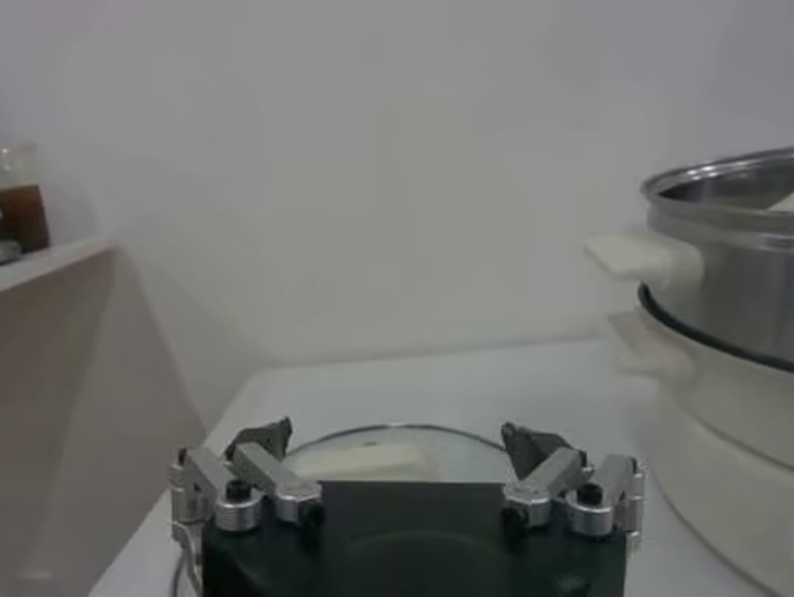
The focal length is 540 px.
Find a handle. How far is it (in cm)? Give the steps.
Location: (637, 255)
Opposite edges: (587, 241), (702, 274)
Size in pixels = √((702 − 587)² + (274 − 241)²) = 120 px
True size ≈ 7.2 cm
Depth = focal length × true size ÷ size in pixels = 540 × 7.2 ÷ 120 = 32.4 cm
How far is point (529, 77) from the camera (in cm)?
57.9
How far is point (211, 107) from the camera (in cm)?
63.4
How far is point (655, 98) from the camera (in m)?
0.570
